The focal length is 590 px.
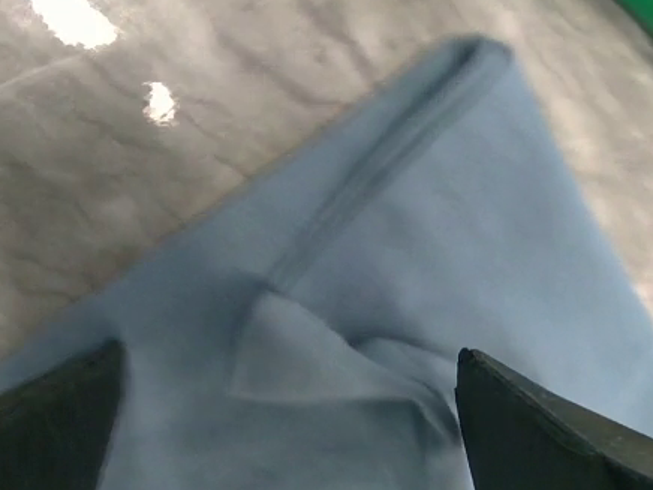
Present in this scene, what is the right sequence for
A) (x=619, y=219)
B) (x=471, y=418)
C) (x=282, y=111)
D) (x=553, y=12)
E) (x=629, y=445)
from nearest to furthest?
(x=629, y=445) → (x=471, y=418) → (x=282, y=111) → (x=553, y=12) → (x=619, y=219)

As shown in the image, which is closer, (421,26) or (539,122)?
(421,26)

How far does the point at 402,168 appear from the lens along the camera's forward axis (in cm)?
16.9

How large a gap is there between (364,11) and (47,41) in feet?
0.25

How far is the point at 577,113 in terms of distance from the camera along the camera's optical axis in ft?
0.61

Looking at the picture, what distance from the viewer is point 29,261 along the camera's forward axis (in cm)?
13.8

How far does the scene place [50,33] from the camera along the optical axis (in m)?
0.13

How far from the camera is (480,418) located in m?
0.13

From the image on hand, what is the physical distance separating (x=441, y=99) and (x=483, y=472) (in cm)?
10.0

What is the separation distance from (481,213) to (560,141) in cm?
3.5

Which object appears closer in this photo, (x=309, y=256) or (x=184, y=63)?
(x=184, y=63)

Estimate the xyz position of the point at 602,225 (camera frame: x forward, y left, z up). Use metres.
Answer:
(0.202, -0.094, 0.006)

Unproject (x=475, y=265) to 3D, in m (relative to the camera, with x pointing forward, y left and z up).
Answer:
(0.186, -0.047, -0.007)

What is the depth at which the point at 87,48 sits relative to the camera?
0.13 metres

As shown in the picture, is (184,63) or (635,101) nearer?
(184,63)

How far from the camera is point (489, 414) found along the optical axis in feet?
0.40

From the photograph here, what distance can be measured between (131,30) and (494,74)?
3.94 inches

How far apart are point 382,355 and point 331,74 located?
0.273 feet

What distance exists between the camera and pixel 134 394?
0.15m

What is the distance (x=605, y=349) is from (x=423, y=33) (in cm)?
13.5

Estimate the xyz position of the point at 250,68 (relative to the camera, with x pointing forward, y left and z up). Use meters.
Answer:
(0.148, 0.019, 0.043)

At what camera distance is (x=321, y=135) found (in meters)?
0.16

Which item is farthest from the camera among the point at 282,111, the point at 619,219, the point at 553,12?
the point at 619,219
